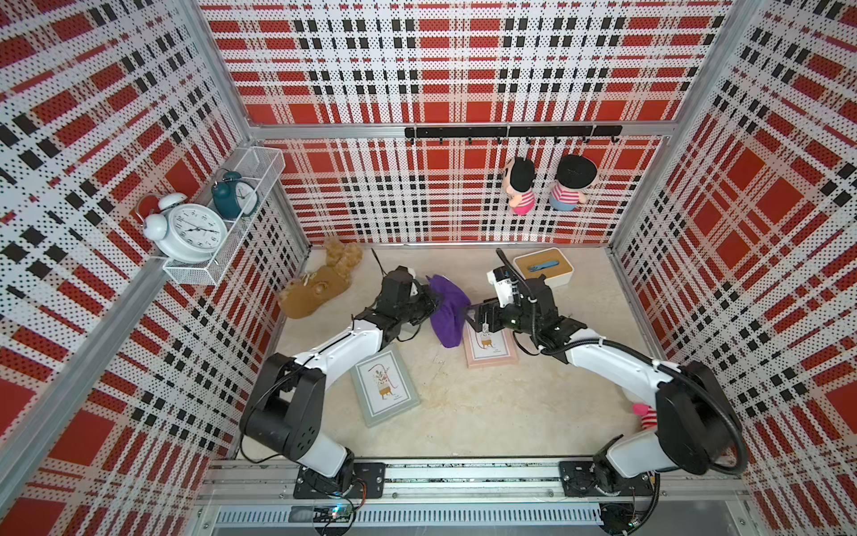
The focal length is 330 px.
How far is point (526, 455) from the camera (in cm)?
78.9
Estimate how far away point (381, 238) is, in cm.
128.2
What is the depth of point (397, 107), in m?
0.883
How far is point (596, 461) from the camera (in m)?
0.679
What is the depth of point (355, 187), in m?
1.093
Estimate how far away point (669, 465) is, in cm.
50.6
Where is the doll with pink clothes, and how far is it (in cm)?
(519, 179), 99.3 cm
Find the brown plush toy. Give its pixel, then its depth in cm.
(304, 295), 98.1 cm
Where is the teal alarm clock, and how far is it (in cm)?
(235, 198), 72.1 cm
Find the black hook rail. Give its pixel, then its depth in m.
(614, 132), 0.900 m
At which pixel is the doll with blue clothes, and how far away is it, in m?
(576, 173), 0.940 m
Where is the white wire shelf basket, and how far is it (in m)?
(262, 167), 0.921 m
